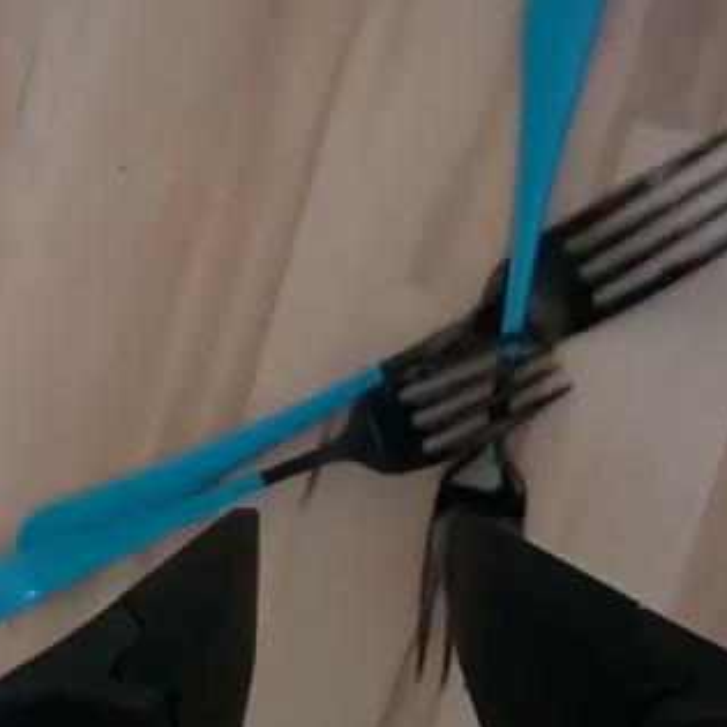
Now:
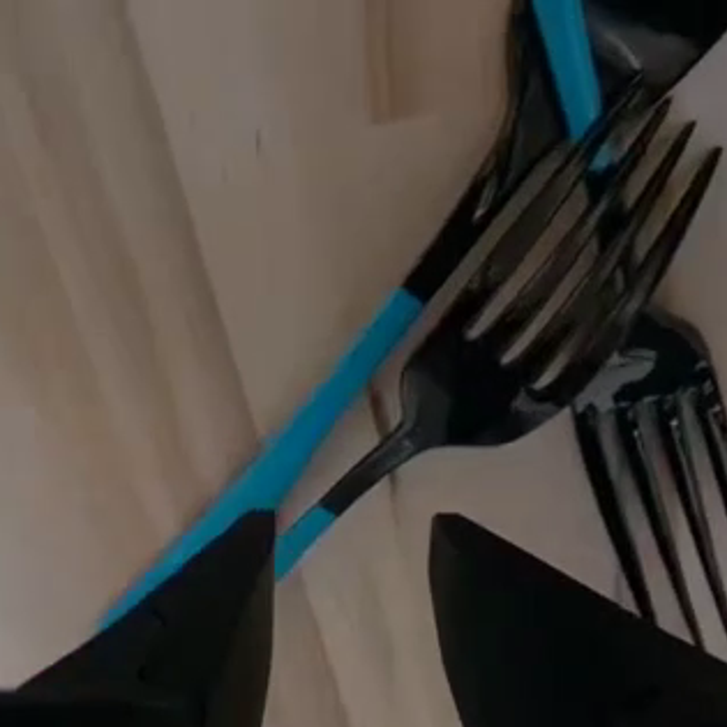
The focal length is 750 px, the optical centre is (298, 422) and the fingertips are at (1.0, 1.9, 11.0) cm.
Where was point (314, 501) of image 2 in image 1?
[256, 469]
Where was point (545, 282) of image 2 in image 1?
[457, 388]
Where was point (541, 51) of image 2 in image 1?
[504, 289]
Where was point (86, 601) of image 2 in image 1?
[52, 479]
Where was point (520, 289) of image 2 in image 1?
[442, 384]
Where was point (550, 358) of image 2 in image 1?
[444, 431]
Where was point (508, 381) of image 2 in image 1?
[416, 435]
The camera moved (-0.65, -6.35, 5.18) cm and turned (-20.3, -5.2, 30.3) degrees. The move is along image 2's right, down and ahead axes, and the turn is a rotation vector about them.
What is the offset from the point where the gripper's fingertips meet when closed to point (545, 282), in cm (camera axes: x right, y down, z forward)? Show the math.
Same point in image 1: (457, 388)
Lens distortion: small
With the camera's turn undone = (457, 388) rotated by (20.3, 5.2, -30.3) degrees = (428, 5)
Disparity in y = 5 - 282 = -277 px
Pixels from centre = 5 - 422 = -417 px
Depth = (focal length * move down - pixels from centre * move ahead) / disparity = (750 * (-6.35) - (-417) * 5.18) / (-277) = (-4762.5 - (-2160.06)) / (-277) = -2602.44 / (-277) = 9.4 cm
Right of the camera = (x - centre x) * depth / focal length = (545 - 298) * 9.4 / 750 = 3.1 cm
Down from the camera = (y - centre y) * depth / focal length = (282 - 422) * 9.4 / 750 = -1.8 cm
Offset = (right, down, depth) - fingertips = (3.1, -1.8, 9.4) - (1.0, 1.9, 11.0) = (2.1, -3.7, -1.6) cm
Between the fingers? no
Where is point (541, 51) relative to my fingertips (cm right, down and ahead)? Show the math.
Same point in image 1: (504, 289)
Lens distortion: small
With the camera's turn undone = (504, 289) rotated by (20.3, 5.2, -30.3) degrees = (424, -143)
Disparity in y = -143 - 51 = -194 px
Pixels from centre = -143 - 422 = -565 px
Depth = (focal length * move down - pixels from centre * move ahead) / disparity = (750 * (-6.35) - (-565) * 5.18) / (-194) = (-4762.5 - (-2926.7)) / (-194) = -1835.8 / (-194) = 9.5 cm
Right of the camera = (x - centre x) * depth / focal length = (541 - 298) * 9.5 / 750 = 3.1 cm
Down from the camera = (y - centre y) * depth / focal length = (51 - 422) * 9.5 / 750 = -4.7 cm
Offset = (right, down, depth) - fingertips = (3.1, -4.7, 9.5) - (1.0, 1.9, 11.0) = (2.1, -6.6, -1.5) cm
Between the fingers? no
